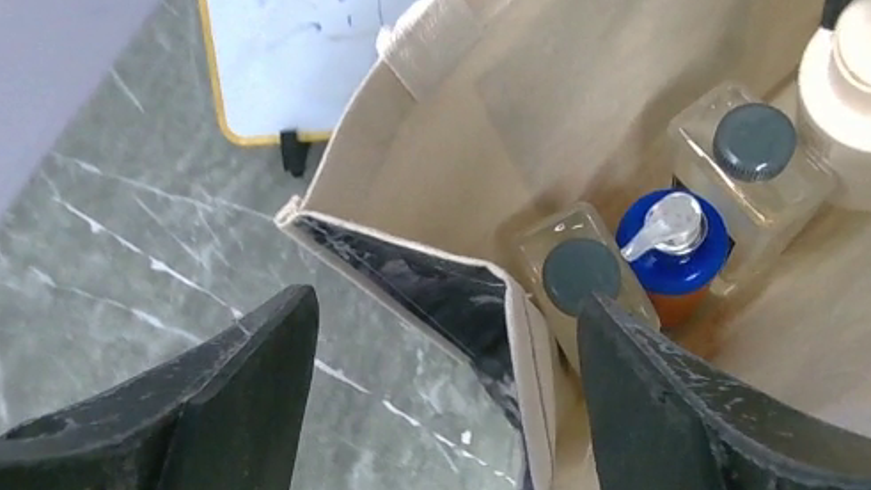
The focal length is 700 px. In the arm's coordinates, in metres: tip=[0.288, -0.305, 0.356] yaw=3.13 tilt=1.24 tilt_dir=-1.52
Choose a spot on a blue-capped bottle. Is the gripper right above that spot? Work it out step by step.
Blue-capped bottle: pixel (673, 238)
Going straight down, the gripper lands at: (554, 426)
Offset right in the picture ≈ 0.067 m
Offset up in the picture ≈ 0.070 m
Picture right, in the arm's axes = (cos(yaw), sin(yaw)) = (cos(3.13), sin(3.13)) = (-1.000, 0.012)
Picture up, in the arm's axes = (-sin(yaw), cos(yaw)) = (-0.012, -1.000)
Move = offset right × picture right + offset up × picture up = 0.067 × (-1.000, 0.012) + 0.070 × (-0.012, -1.000) = (-0.068, -0.069) m
Goal = tip + move = (0.288, -0.305) + (-0.068, -0.069) = (0.220, -0.374) m
Distance to move = √((-0.068)² + (-0.069)²) = 0.097 m
Lined up (within 0.02 m)? 0.097 ≥ 0.02, so no
